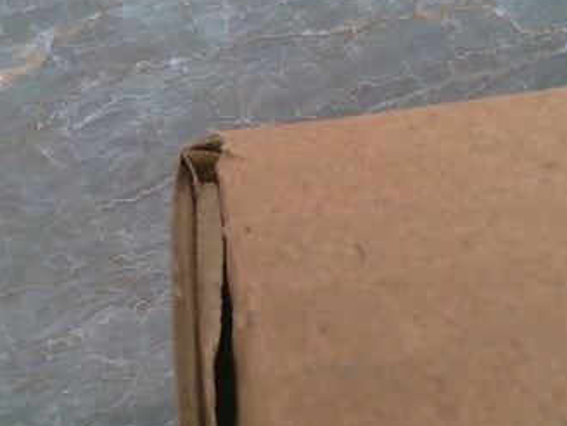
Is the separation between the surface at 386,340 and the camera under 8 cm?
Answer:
Yes.
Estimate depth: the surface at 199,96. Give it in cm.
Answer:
26.6 cm.
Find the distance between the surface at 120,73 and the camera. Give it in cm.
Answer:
27.3 cm.
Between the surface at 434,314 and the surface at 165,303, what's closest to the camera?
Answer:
The surface at 434,314.
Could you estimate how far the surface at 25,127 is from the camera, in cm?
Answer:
26.1 cm.
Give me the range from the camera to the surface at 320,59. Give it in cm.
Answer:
27.3 cm.
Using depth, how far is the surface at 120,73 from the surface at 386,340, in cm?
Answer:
23.5 cm.
